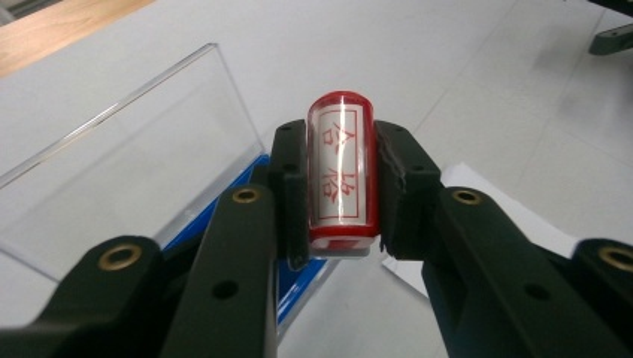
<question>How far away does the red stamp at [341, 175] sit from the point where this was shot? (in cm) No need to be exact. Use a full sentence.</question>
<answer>The z-distance from the camera to the red stamp at [341, 175] is 10 cm.</answer>
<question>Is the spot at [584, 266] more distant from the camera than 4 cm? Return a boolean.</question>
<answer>true</answer>
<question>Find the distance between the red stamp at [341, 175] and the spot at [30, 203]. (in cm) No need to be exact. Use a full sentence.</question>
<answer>The actual distance between the red stamp at [341, 175] and the spot at [30, 203] is close to 23 cm.</answer>
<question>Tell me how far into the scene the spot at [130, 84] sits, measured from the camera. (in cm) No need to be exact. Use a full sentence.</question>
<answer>Relative to the camera, the spot at [130, 84] sits at a depth of 27 cm.</answer>
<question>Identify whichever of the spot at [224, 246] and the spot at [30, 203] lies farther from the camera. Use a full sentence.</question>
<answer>Between the spot at [30, 203] and the spot at [224, 246], the one that lies farther from the camera is the spot at [30, 203].</answer>
